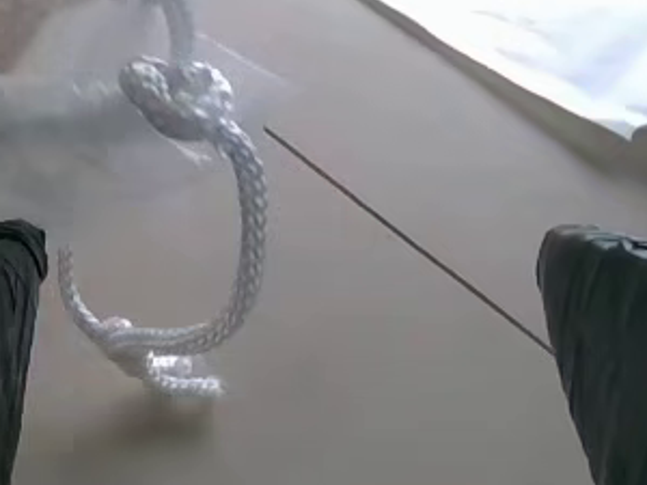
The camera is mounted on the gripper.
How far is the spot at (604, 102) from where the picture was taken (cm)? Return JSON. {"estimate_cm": 30.5}
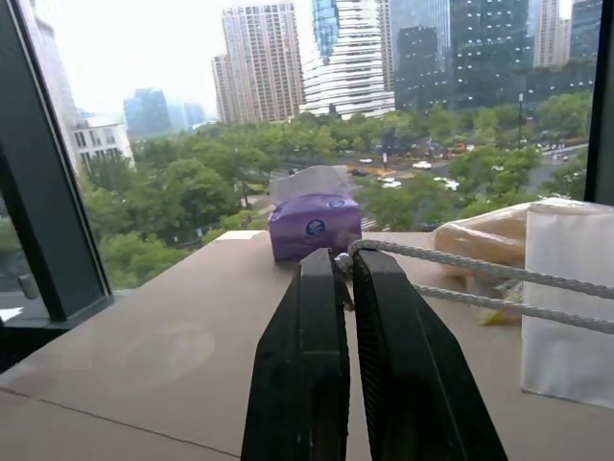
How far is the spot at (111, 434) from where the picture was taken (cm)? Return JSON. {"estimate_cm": 27.3}
